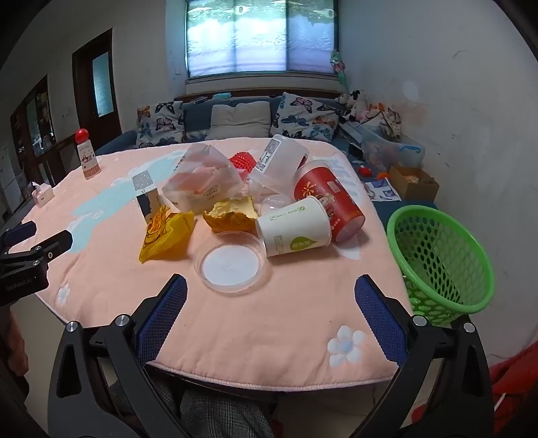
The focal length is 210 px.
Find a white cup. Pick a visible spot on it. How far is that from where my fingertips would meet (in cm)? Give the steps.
Where the fingertips would meet: at (272, 274), depth ≈ 12.9 cm
White cup: at (294, 230), depth ≈ 24.9 cm
Ahead = object depth - fingertip depth = 24.9 - 12.9 = 12.0 cm
Right of the fingertips ≈ 2.7 cm
Down from the fingertips ≈ -2.1 cm
Distance = sqrt(ahead^2 + right^2 + down^2) = sqrt(12.0^2 + 2.7^2 + (-2.1)^2) = 12.5 cm
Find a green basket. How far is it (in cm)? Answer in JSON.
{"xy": [440, 263], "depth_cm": 37.3}
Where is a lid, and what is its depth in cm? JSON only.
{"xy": [232, 263], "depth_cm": 26.6}
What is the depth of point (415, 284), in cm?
22.4
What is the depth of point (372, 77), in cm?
142.4
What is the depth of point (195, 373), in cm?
15.1
